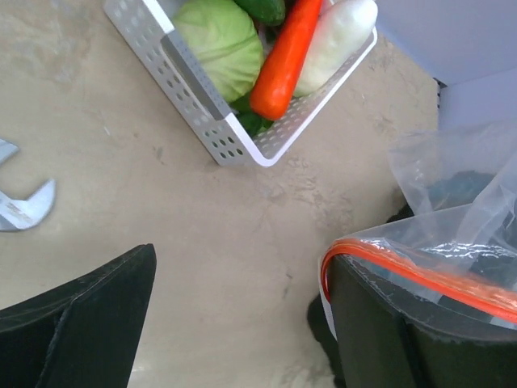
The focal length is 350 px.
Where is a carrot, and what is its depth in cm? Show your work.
Pixel: (281, 69)
Opposite edges: (270, 51), (303, 62)
Size in the image = sqrt((303 - 270)**2 + (62 - 51)**2) = 35 px
Physical size ~ 3.6 cm
Depth = focal length * physical size / size in the image = 350 * 3.6 / 35 = 36.0 cm
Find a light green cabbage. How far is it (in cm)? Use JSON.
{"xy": [212, 23], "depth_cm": 29.7}
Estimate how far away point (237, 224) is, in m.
0.406
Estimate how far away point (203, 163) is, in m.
0.381
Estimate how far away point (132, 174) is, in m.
0.330
